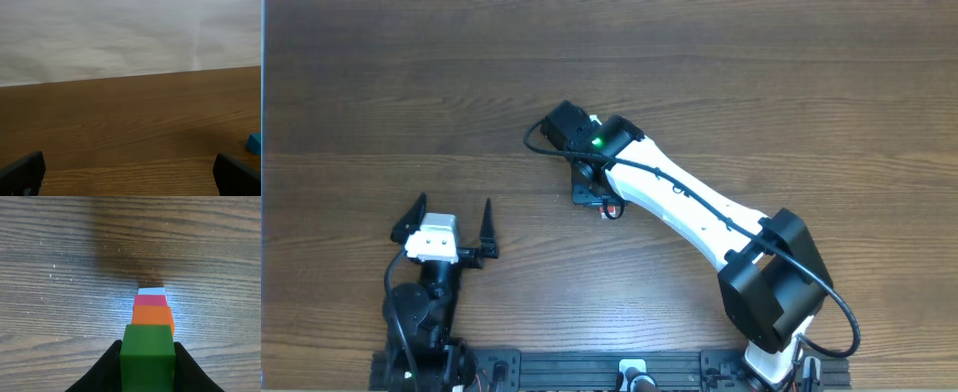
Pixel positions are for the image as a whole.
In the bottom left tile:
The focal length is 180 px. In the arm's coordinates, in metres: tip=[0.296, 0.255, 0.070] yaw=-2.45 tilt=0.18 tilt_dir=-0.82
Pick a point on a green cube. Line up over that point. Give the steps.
Green cube: at (147, 362)
Going straight down, the gripper lands at: (147, 350)
Error right in the image ≈ 0.001 m
Error up in the image ≈ 0.007 m, ignoring height (the point only appears below the landing spot because of the viewpoint)
Image right, in the arm's axes = (cos(yaw), sin(yaw)) = (cos(-2.45), sin(-2.45)) = (-0.770, -0.638)
Image up, in the arm's axes = (-sin(yaw), cos(yaw)) = (0.638, -0.770)
Move = error right · image right + error up · image up = 0.001 · (-0.770, -0.638) + 0.007 · (0.638, -0.770) = (0.004, -0.006) m
Goal = tip + move = (0.296, 0.255) + (0.004, -0.006) = (0.300, 0.249) m
Distance to move = √(0.004² + (-0.006)²) = 0.007 m
Already lined up (within 0.02 m)? 0.007 < 0.02, so yes
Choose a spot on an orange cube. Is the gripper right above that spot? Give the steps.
Orange cube: at (153, 314)
Going straight down, the gripper lands at: (147, 350)
Error right in the image ≈ 0.004 m
Error up in the image ≈ 0.014 m
Image right, in the arm's axes = (cos(yaw), sin(yaw)) = (cos(-2.45), sin(-2.45)) = (-0.770, -0.638)
Image up, in the arm's axes = (-sin(yaw), cos(yaw)) = (0.638, -0.770)
Move = error right · image right + error up · image up = 0.004 · (-0.770, -0.638) + 0.014 · (0.638, -0.770) = (0.006, -0.013) m
Goal = tip + move = (0.296, 0.255) + (0.006, -0.013) = (0.302, 0.242) m
Distance to move = √(0.006² + (-0.013)²) = 0.014 m
Lined up (within 0.02 m)? 0.014 < 0.02, so yes
